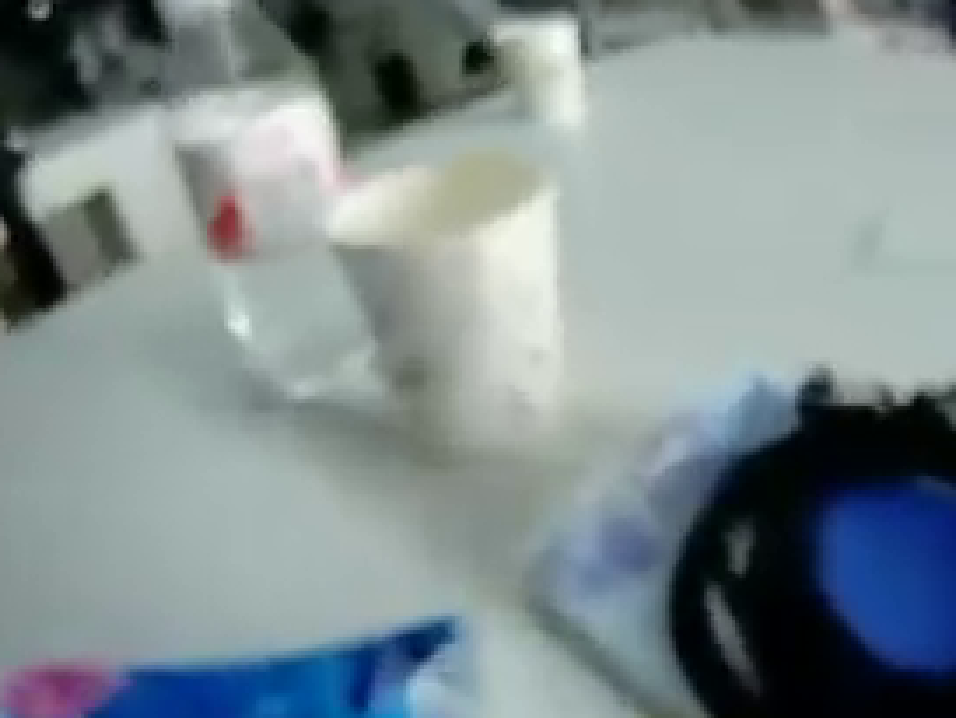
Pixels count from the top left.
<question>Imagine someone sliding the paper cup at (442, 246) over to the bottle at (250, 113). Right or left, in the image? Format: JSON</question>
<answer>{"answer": "left"}</answer>
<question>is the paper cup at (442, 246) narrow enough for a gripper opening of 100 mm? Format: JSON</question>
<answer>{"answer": true}</answer>
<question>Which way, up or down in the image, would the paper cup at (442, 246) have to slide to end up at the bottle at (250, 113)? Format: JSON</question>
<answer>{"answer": "up"}</answer>
